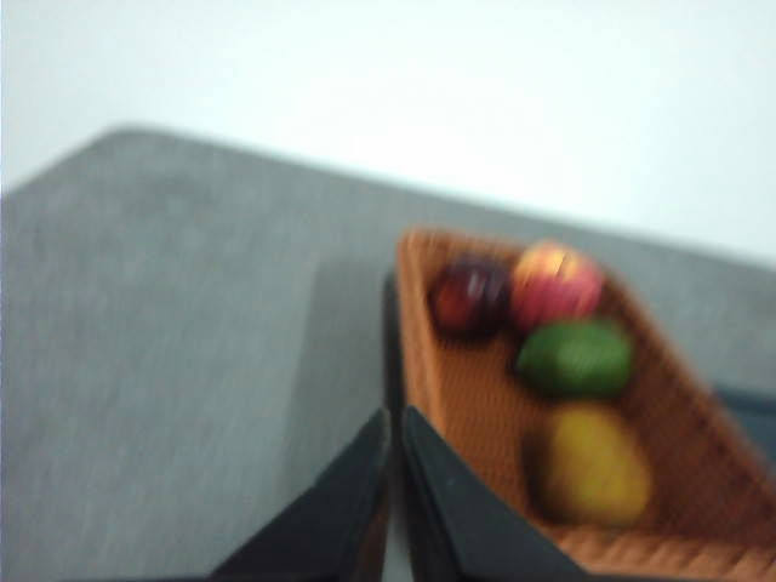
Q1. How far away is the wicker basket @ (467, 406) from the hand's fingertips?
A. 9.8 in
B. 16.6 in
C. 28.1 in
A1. A

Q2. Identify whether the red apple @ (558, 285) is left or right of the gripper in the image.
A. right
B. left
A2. A

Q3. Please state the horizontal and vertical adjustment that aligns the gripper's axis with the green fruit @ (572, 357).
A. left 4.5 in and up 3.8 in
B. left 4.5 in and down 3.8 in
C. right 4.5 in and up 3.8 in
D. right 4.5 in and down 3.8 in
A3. D

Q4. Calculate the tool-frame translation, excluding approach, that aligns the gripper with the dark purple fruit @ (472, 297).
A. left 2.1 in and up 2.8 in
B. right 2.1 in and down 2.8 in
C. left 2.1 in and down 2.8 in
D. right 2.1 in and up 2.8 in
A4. B

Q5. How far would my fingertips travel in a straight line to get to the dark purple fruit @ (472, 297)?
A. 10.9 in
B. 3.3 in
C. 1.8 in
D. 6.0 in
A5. A

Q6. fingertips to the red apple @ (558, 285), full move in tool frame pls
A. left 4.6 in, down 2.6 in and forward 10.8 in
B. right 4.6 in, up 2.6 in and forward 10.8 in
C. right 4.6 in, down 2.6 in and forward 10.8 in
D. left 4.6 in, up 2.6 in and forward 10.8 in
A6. C

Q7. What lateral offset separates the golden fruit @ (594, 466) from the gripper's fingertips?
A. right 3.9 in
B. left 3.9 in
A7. A

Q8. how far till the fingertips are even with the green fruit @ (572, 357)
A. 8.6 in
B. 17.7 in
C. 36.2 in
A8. A

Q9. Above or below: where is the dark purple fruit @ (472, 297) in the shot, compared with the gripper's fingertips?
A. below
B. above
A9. B

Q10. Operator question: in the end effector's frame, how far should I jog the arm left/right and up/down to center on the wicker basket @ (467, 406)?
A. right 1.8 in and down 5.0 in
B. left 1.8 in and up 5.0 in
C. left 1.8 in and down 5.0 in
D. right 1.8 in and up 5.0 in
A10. A

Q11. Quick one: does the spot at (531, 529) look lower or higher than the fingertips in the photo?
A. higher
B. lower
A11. B

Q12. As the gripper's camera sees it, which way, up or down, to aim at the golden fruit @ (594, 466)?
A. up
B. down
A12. B

